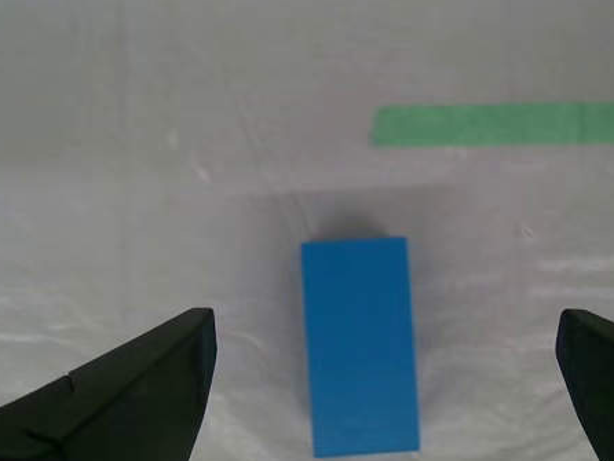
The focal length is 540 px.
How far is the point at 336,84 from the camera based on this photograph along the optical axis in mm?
238

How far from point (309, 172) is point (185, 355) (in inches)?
6.15

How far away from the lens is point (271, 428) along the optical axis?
23.1 centimetres

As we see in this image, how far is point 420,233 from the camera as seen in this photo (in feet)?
0.768

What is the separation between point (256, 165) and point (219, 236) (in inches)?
1.36

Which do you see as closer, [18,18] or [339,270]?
[339,270]

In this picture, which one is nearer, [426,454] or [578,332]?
[578,332]

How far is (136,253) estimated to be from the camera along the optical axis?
0.778ft

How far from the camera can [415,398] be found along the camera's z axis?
195mm

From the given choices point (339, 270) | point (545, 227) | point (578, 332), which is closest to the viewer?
point (578, 332)

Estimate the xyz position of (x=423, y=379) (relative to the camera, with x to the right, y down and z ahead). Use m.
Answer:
(0.050, 0.064, 0.230)

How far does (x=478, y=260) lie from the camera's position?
233mm

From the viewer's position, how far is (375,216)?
0.771 ft

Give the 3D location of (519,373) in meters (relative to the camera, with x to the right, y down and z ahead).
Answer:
(0.092, 0.062, 0.229)

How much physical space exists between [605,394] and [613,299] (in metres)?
0.168

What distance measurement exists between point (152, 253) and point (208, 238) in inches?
0.99

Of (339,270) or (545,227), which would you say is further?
(545,227)

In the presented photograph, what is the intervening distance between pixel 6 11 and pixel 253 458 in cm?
22.4

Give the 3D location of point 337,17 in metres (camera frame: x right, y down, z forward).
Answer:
(0.014, -0.094, 0.240)

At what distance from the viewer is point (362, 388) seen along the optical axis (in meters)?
0.196

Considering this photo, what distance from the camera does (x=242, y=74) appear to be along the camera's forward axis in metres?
0.240

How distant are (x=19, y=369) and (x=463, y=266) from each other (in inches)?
7.74

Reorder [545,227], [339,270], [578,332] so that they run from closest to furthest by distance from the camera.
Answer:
[578,332]
[339,270]
[545,227]
